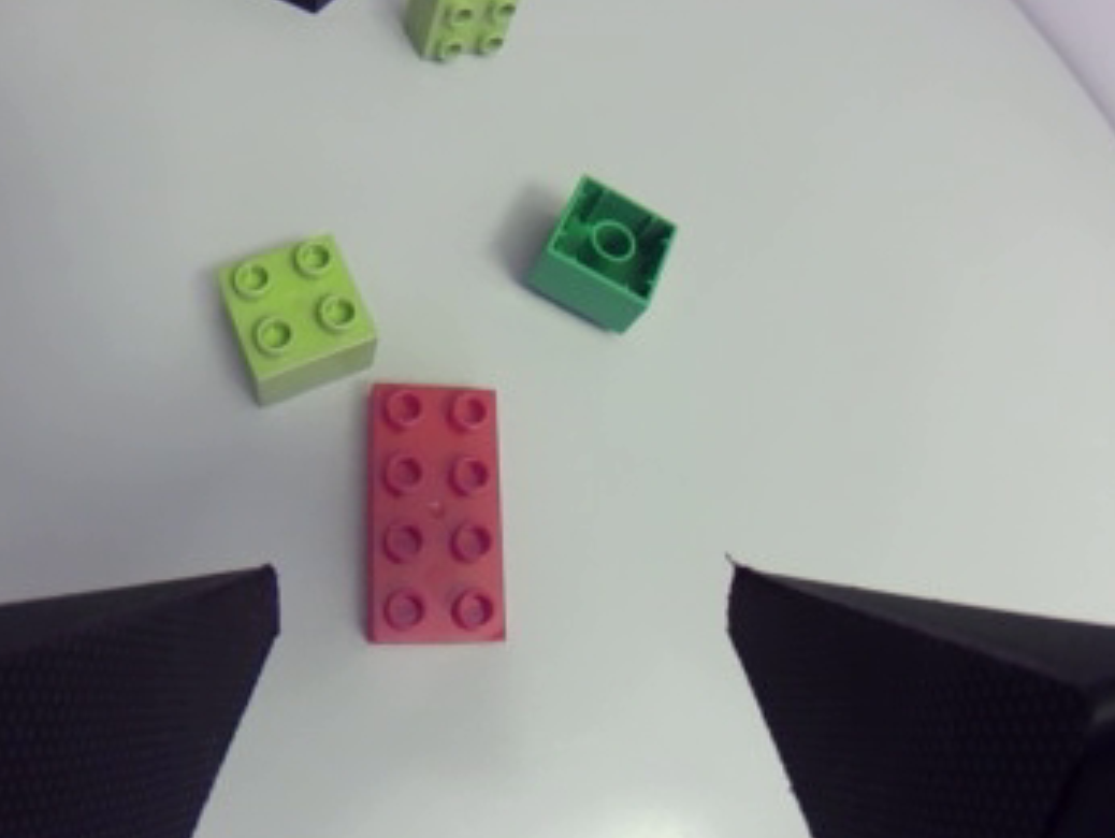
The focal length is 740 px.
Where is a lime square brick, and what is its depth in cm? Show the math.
Location: (301, 317)
Opposite edges: (234, 338), (359, 296)
Span in pixels = √((359 − 234)² + (338 − 296)²) = 132 px
Actual span ≈ 3.1 cm
Distance = focal length × actual span ÷ span in pixels = 740 × 3.1 ÷ 132 = 17.4 cm
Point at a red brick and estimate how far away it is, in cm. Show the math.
Location: (436, 514)
Opposite edges: (435, 385), (435, 643)
Span in pixels = 643 − 385 = 258 px
Actual span ≈ 6.2 cm
Distance = focal length × actual span ÷ span in pixels = 740 × 6.2 ÷ 258 = 17.8 cm
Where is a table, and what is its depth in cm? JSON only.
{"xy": [897, 240], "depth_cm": 26.8}
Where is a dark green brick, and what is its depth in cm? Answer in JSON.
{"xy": [607, 249], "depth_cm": 20.6}
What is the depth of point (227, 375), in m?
0.178
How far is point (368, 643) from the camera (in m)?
0.162
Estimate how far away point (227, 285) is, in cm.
16.6
